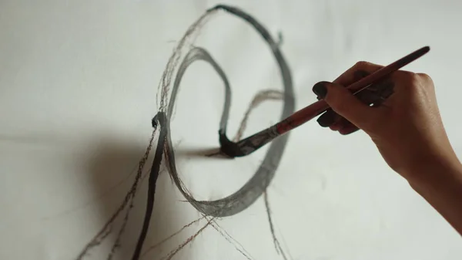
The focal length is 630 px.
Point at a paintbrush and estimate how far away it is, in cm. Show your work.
Location: (311, 111)
Edges: (226, 154), (428, 49)
Size in pixels = √((428 − 226)² + (154 − 49)²) = 228 px
Physical size ≈ 20.5 cm
Depth = focal length × physical size / size in pixels = 630 × 20.5 / 228 = 56.6 cm
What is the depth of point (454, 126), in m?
0.753
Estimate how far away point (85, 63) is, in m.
0.545
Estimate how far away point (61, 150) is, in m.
0.519
